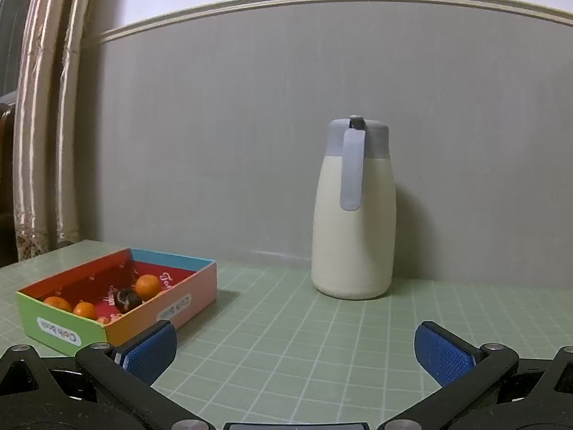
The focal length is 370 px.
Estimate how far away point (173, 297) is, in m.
0.406
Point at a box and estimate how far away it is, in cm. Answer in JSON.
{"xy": [69, 327], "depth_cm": 30.9}
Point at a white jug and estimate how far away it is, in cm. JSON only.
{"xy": [355, 213], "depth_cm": 50.4}
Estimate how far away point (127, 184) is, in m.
0.812
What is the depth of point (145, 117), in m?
0.768
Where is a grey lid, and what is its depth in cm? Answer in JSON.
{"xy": [376, 132], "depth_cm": 50.2}
